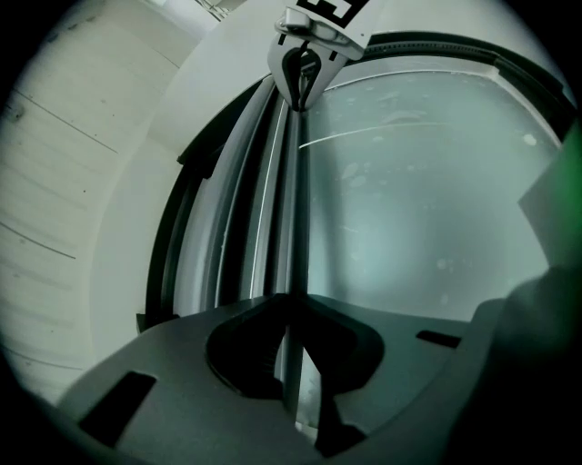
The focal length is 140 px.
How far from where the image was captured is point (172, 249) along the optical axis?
0.555 m

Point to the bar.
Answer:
[293,210]

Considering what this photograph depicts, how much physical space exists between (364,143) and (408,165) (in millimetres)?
74

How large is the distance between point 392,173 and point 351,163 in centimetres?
5.8

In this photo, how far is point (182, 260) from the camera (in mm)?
544

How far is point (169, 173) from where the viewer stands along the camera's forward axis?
598 mm

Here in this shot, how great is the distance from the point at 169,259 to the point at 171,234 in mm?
124

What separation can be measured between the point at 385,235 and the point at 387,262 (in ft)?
0.099

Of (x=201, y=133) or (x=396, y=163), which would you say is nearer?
(x=396, y=163)

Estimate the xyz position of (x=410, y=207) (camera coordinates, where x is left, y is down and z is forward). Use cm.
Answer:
(-14.3, -2.8, 13.3)

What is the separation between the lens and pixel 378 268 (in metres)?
0.137

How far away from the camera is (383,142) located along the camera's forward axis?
6.26 inches

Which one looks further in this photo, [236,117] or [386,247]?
[236,117]

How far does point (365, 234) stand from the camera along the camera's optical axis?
149 millimetres

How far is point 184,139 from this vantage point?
0.542 metres

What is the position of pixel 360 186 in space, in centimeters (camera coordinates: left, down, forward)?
(-9.0, -5.7, 16.2)

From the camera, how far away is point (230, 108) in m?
0.399
